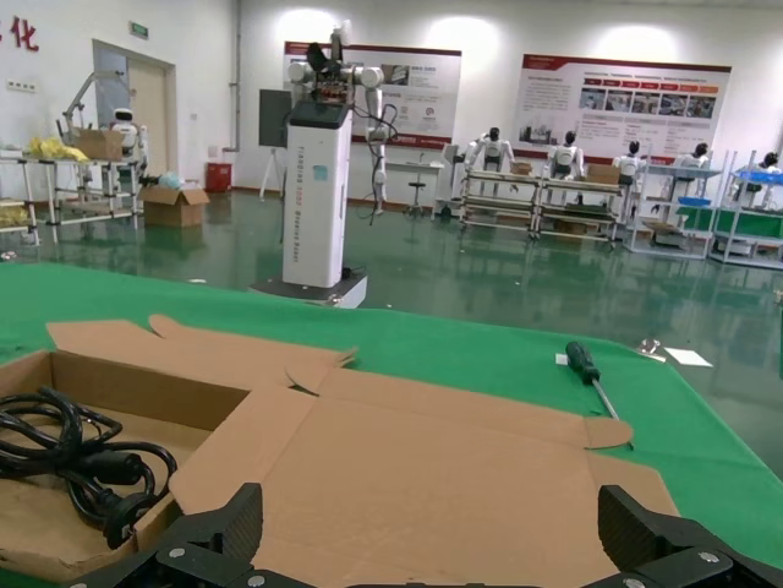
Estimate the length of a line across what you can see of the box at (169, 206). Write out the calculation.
True size ≈ 61.3 cm
Opposite edges: (144, 206), (203, 206)
Apparent size = 203 - 144 = 59 px
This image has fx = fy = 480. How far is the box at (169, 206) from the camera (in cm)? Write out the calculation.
Depth = focal length * true size / apparent size = 480 * 61.3 / 59 = 498.7 cm
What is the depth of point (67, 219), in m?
4.506
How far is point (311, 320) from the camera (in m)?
0.773
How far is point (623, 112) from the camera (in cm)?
604.4
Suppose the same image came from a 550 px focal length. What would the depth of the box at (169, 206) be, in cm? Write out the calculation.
Depth = focal length * true size / apparent size = 550 * 61.3 / 59 = 571.4 cm
